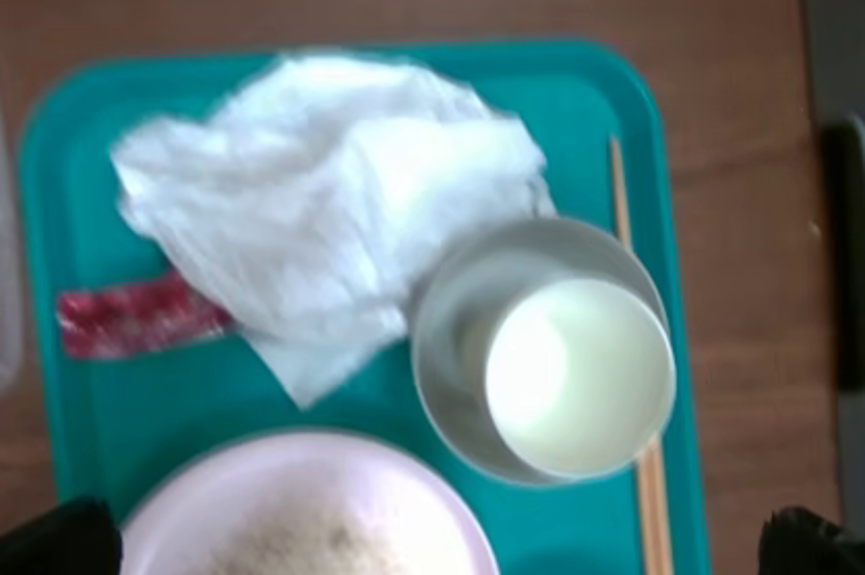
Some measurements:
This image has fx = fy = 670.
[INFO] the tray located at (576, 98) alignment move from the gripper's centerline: 6.8 cm to the right, 1.1 cm up
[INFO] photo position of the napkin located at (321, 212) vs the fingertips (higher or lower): higher
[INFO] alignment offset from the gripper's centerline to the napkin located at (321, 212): 5.6 cm to the left, 3.1 cm down
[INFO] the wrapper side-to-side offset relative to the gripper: 13.2 cm to the left
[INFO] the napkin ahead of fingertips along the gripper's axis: 22.8 cm
